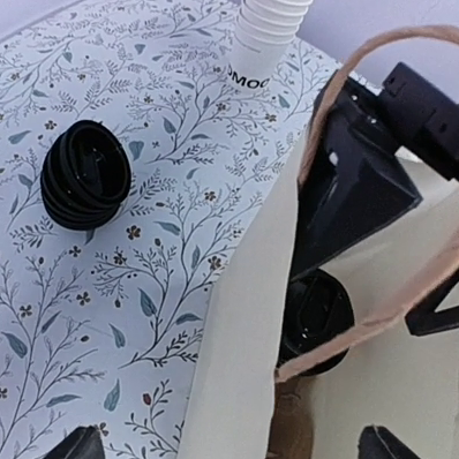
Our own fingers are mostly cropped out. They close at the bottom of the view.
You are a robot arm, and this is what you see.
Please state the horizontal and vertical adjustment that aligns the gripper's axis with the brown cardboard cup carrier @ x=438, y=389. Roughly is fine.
13 cm to the right, 8 cm down
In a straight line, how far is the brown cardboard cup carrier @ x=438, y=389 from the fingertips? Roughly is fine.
17 cm
